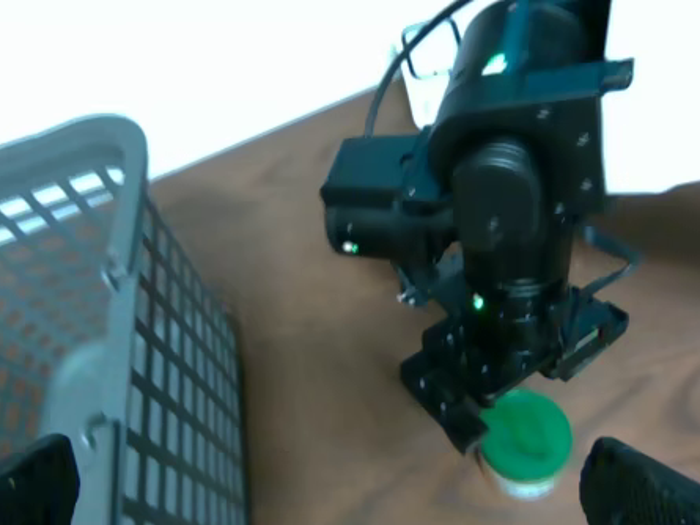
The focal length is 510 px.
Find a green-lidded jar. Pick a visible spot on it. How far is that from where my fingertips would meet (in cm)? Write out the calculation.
Where the fingertips would meet: at (326, 464), depth ~ 9.5 cm
Green-lidded jar: at (524, 448), depth ~ 37.2 cm
Ahead = object depth - fingertip depth = 37.2 - 9.5 = 27.7 cm
Right of the fingertips ~ 14.2 cm
Down from the fingertips ~ 8.7 cm
Total distance = sqrt(ahead**2 + right**2 + down**2) = sqrt(27.7**2 + 14.2**2 + 8.7**2) = 32.3 cm
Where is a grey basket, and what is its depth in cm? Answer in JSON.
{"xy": [24, 319], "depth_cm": 53.2}
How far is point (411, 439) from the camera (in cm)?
47.5
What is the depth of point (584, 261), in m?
0.525
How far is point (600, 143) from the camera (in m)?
0.172
